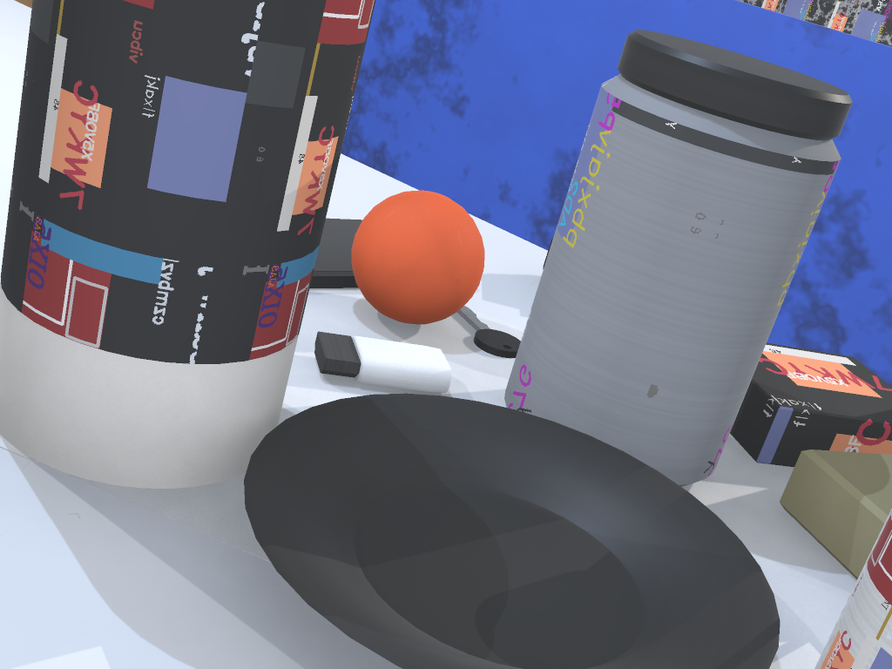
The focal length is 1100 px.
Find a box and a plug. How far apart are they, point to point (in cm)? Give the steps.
Box: pixel (813, 407), depth ~ 43.4 cm
Plug: pixel (383, 362), depth ~ 40.3 cm
Difference across the image ~ 16.9 cm
Depth difference = 43.4 - 40.3 = 3.1 cm
Distance = sqrt(difference across the image**2 + depth difference**2) = sqrt(16.9**2 + 3.1**2) = 17.2 cm
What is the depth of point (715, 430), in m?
0.381
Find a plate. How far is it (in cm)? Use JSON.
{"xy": [500, 542], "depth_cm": 32.3}
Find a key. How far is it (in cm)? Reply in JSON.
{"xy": [490, 337], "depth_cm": 47.4}
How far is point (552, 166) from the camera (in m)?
0.984
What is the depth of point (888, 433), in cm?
44.3
